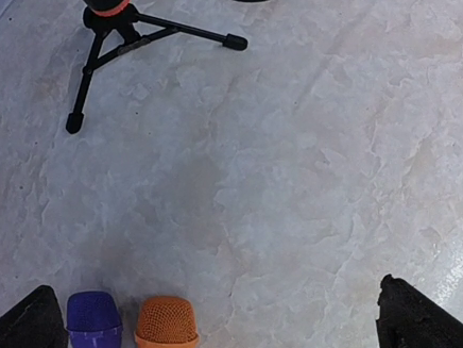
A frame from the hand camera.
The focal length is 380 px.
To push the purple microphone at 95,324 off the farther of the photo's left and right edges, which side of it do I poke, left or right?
Left.
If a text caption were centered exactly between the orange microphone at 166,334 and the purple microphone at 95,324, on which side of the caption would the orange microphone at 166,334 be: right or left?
Right.
